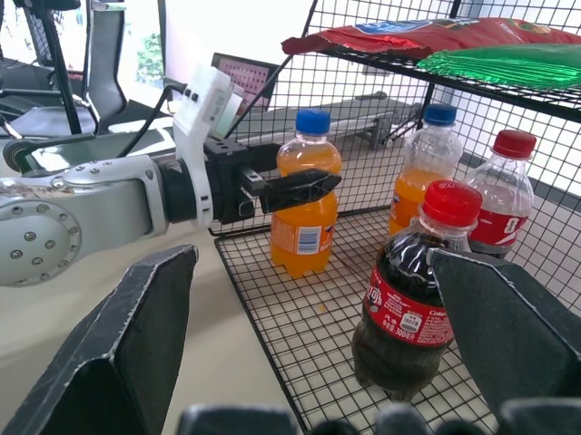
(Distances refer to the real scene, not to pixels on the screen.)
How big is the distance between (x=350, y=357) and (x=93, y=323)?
25.4 cm

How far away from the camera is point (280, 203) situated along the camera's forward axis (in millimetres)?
263

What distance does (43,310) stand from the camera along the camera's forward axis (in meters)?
0.29

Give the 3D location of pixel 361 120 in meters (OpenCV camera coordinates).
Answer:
(0.137, -0.182, 0.657)

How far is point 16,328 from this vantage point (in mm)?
277

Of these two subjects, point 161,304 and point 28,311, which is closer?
point 161,304

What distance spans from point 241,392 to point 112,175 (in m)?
0.17

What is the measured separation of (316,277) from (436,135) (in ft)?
0.60

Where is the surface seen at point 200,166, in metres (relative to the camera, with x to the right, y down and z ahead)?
(-0.060, -0.036, 0.245)

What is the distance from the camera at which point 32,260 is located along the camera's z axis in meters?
0.20

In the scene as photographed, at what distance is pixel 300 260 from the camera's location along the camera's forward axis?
1.134 ft

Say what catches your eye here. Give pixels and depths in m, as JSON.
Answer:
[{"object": "red cap", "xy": [515, 144], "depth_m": 0.287}]

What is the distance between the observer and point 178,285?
0.09m

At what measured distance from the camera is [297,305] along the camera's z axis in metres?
0.33

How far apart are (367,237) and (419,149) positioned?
0.396 ft

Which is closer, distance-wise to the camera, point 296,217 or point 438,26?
point 438,26

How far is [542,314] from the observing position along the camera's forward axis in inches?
2.49

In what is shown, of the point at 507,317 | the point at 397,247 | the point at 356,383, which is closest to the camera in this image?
the point at 507,317
